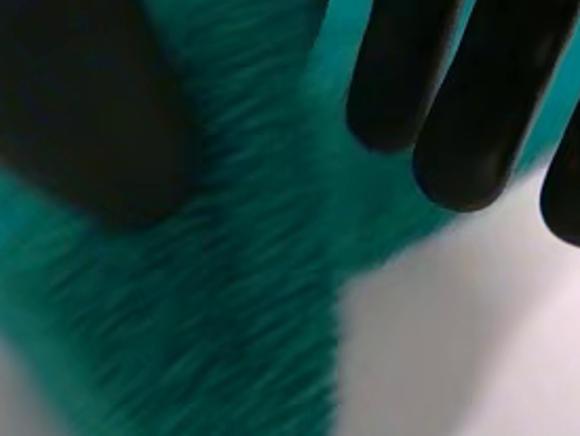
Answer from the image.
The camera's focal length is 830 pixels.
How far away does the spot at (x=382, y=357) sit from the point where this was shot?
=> about 0.170 meters
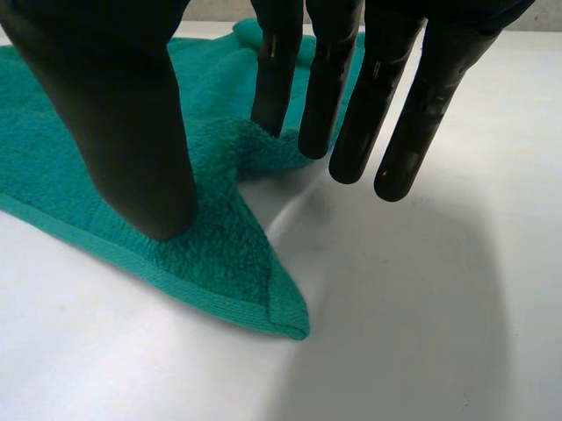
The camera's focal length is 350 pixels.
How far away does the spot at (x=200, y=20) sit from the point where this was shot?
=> about 0.765 meters
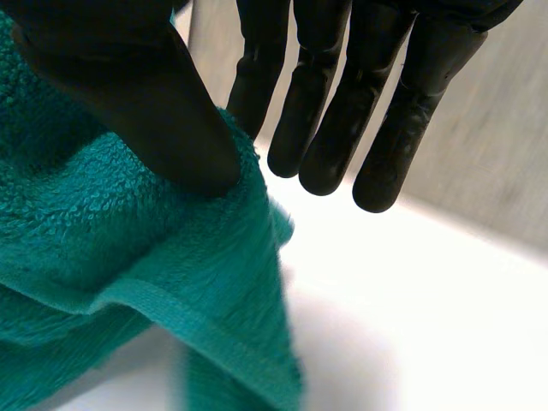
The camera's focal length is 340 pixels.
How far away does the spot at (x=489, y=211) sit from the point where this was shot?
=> about 0.537 meters
